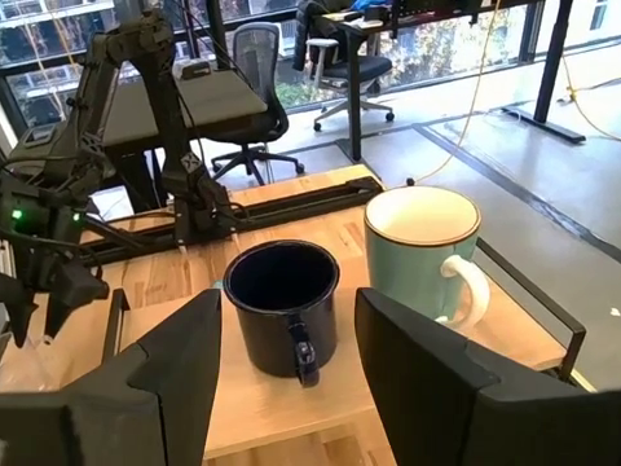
[INFO] the teal mug at [422, 219] horizontal offset from tool tip: right by 13cm
[INFO] distance from fingertips to the black mug at [281, 276]: 31cm
